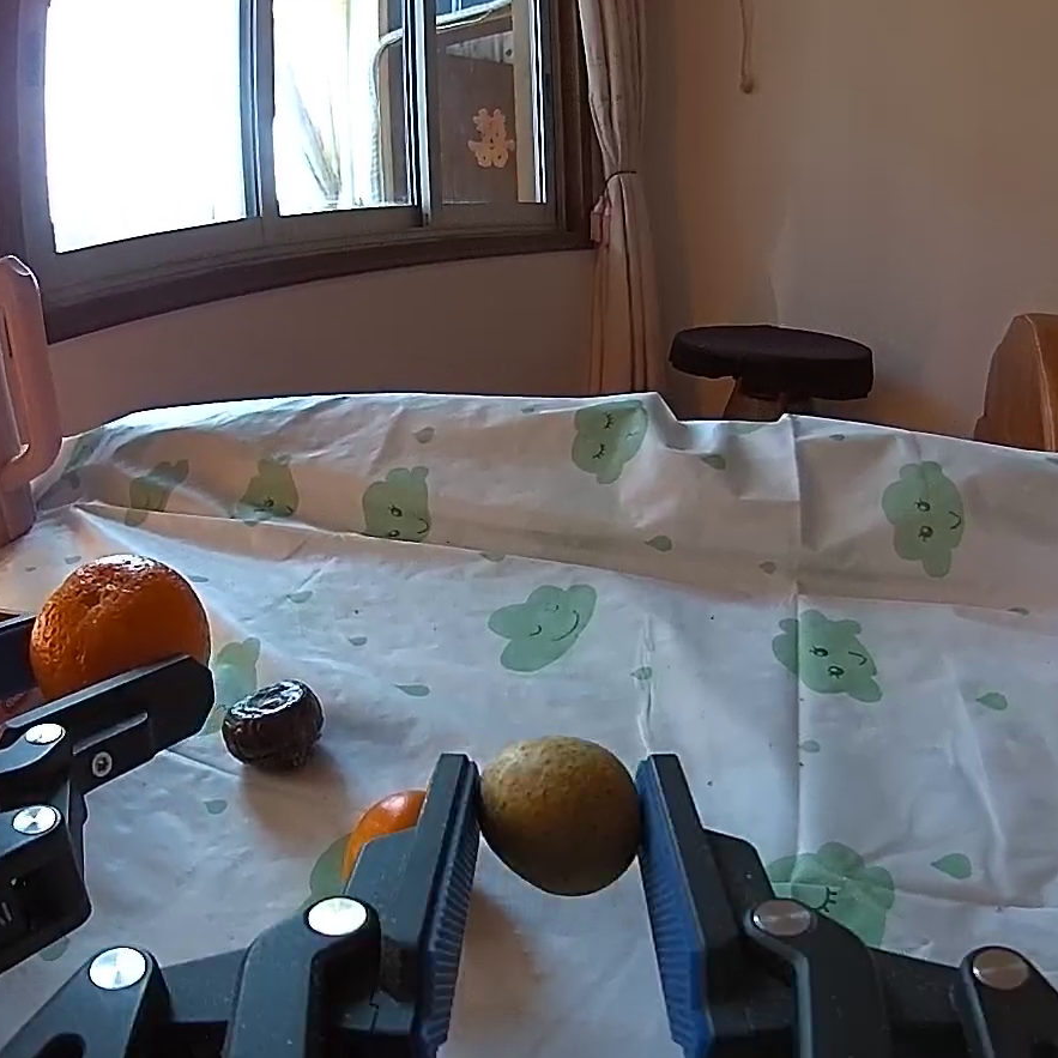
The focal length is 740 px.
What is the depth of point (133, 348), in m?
1.151
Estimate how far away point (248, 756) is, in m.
0.236
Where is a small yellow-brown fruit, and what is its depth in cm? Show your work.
Position in the image: (561, 814)
Edges: (559, 735), (564, 895)
Apparent size = sqrt((564 - 559)^2 + (895 - 735)^2) = 160 px
Real size ≈ 2.5 cm
Distance = focal length * real size / apparent size = 740 * 2.5 / 160 = 11.6 cm
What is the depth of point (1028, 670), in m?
0.275
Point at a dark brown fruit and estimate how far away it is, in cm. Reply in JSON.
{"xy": [273, 724], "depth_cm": 23.5}
